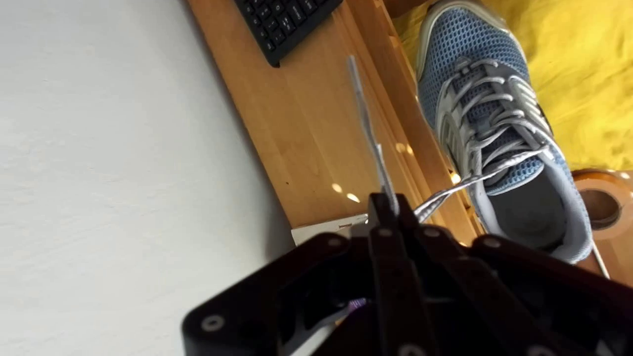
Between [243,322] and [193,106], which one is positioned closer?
[243,322]

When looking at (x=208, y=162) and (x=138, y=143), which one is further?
(x=208, y=162)

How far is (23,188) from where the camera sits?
1.223 ft

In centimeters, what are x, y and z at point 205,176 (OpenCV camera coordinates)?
(-16.7, -0.3, 53.6)

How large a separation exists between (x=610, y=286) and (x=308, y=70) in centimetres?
43.3

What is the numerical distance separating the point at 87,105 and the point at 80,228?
15.3 centimetres

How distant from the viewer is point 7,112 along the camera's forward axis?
15.05 inches

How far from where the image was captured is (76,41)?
0.458 metres

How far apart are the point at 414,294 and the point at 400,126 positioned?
1.263 feet

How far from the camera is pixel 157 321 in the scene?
0.430 meters

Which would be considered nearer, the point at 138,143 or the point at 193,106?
the point at 138,143

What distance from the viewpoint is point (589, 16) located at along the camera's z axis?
579mm

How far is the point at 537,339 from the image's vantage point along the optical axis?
0.072m

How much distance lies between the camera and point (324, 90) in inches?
18.88

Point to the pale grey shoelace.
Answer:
(364, 113)

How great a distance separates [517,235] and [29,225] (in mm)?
492

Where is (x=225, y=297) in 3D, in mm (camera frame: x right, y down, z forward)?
(-24, 31, 93)

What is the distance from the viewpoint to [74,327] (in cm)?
36.8
